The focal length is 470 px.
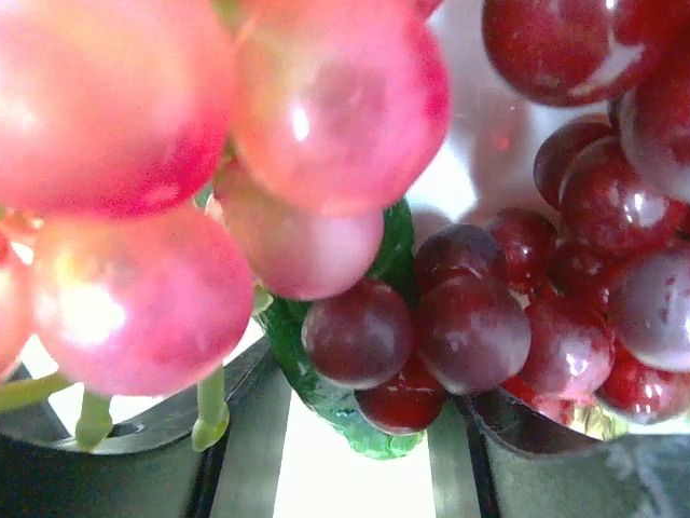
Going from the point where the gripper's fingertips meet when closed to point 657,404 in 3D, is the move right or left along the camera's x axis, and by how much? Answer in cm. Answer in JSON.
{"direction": "right", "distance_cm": 5.6}

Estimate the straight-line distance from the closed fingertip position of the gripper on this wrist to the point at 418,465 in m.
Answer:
0.089

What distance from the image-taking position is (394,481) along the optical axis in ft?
0.691

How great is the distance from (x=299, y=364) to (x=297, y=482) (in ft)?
0.460

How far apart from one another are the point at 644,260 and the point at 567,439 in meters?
0.030

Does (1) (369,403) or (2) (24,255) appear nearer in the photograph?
(2) (24,255)

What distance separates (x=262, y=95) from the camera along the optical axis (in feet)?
0.154

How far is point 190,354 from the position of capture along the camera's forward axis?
0.171 ft

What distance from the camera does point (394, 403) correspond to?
0.091 m

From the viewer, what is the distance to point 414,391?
3.51 inches

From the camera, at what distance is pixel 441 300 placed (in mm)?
77

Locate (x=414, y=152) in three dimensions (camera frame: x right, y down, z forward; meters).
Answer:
(0.008, -0.011, 0.050)

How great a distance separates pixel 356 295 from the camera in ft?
0.259

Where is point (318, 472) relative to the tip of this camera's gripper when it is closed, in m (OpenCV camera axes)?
(-0.017, 0.072, 0.065)

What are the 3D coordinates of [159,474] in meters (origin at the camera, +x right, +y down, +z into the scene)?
(-0.022, 0.026, 0.058)

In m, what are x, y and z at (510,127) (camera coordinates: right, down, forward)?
(0.041, -0.032, 0.111)

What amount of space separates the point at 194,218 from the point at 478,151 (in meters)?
0.083

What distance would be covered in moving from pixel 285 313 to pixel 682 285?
74 millimetres

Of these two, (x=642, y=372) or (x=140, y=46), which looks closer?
(x=140, y=46)

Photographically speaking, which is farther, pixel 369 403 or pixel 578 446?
pixel 369 403

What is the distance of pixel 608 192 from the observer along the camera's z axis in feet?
0.220

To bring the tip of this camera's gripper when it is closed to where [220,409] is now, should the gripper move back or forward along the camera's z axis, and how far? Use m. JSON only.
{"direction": "back", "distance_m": 0.072}

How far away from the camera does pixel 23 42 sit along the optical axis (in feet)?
0.124

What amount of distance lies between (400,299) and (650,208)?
42 mm

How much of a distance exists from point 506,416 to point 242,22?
71 mm
